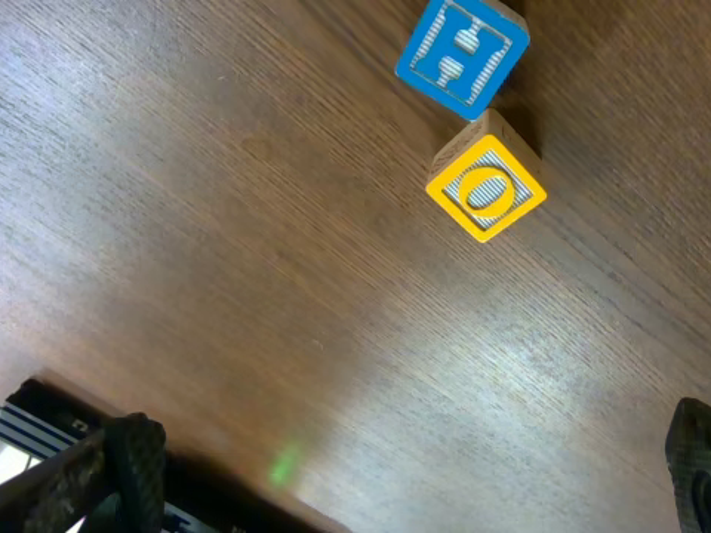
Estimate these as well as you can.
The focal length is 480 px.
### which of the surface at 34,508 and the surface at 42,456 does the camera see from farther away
the surface at 42,456

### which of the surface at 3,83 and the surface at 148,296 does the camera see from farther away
the surface at 148,296

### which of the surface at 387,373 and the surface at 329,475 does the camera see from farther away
the surface at 329,475

